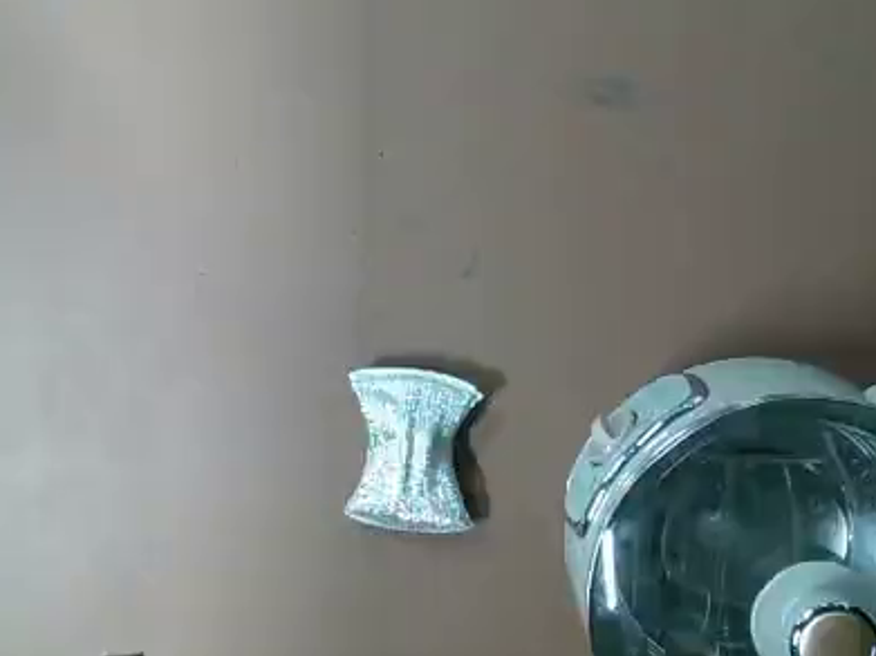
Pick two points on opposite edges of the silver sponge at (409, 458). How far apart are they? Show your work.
Real span ≈ 11.6 cm
Endpoints: (404, 530), (417, 371)
Span in the image = sqrt((417 - 404)^2 + (530 - 371)^2) = 160 px
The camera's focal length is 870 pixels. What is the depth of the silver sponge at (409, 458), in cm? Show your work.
Depth = focal length * real span / span in the image = 870 * 11.6 / 160 = 63.1 cm
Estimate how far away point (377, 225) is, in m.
0.60
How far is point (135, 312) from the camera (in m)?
0.62
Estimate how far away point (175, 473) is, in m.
0.64
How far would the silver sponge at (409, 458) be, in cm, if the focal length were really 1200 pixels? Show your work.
Depth = focal length * real span / span in the image = 1200 * 11.6 / 160 = 87.0 cm
